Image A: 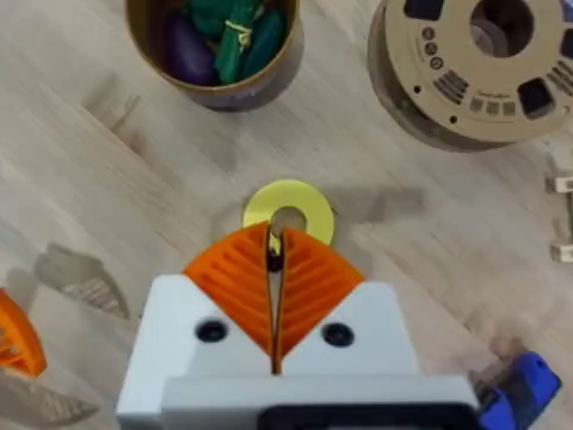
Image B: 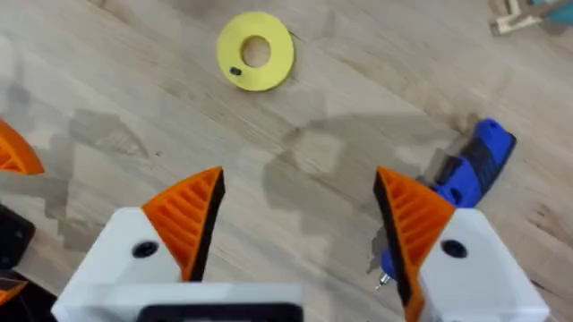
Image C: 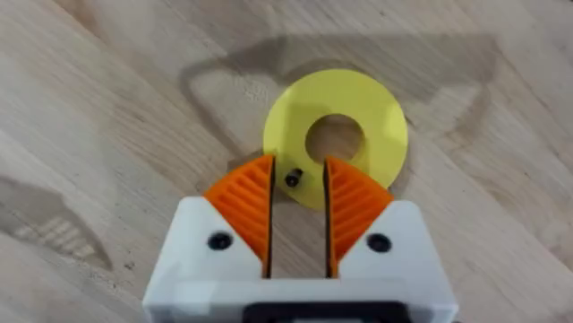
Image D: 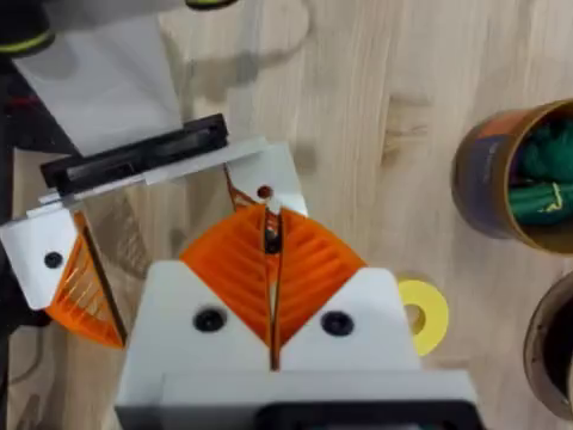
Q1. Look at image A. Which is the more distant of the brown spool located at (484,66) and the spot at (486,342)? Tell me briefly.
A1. Farther: the spot at (486,342)

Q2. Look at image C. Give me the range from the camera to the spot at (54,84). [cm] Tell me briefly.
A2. Roughly 21.4cm from the viewpoint.

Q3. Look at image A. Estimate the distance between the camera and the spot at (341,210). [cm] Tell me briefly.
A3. Its depth is about 44.8cm.

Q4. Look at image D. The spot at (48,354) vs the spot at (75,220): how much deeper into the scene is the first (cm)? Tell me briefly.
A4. 18.0cm, approximately.

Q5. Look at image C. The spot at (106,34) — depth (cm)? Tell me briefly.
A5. The depth is 20.7cm.

